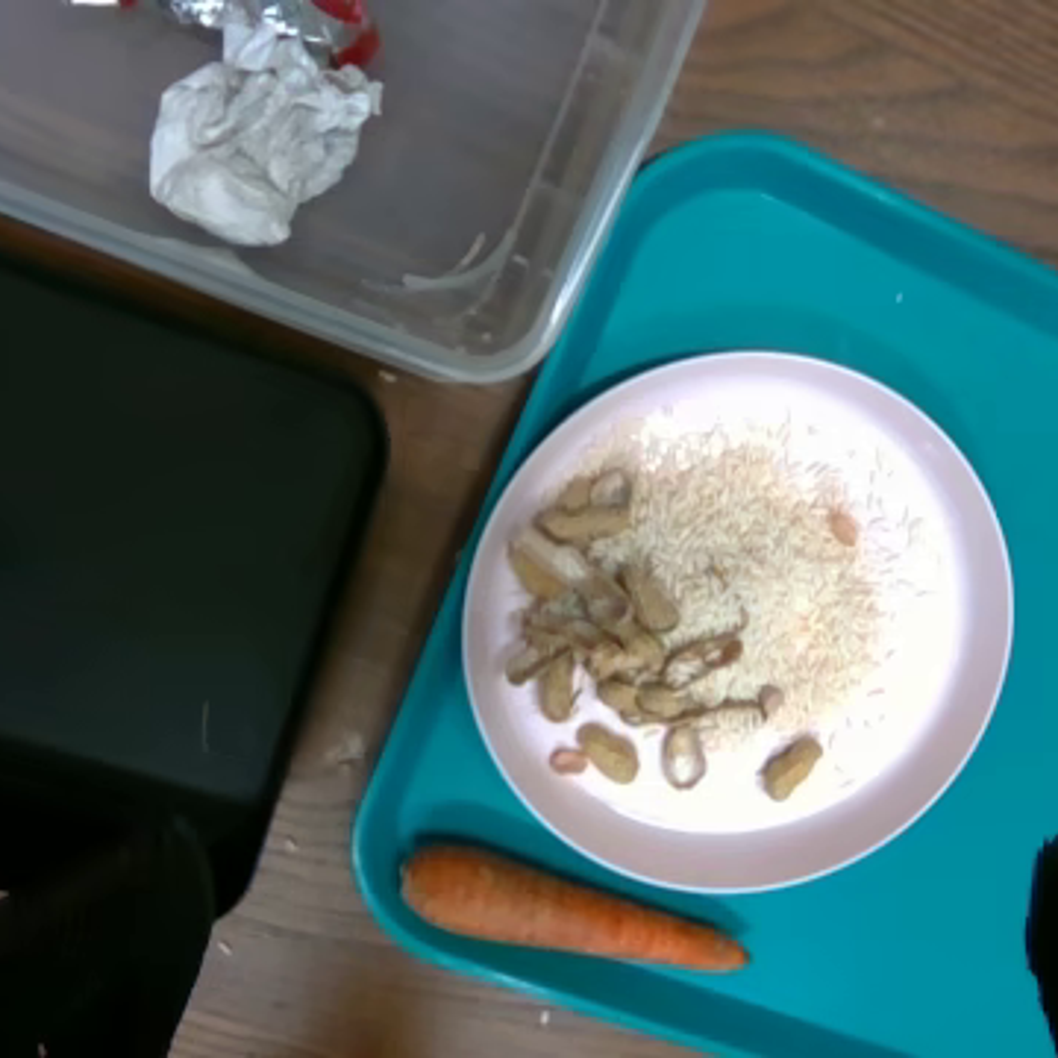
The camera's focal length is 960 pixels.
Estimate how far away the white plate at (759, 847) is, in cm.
32.2
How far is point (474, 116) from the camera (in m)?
0.299
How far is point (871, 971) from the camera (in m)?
0.368
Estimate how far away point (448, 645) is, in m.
0.322
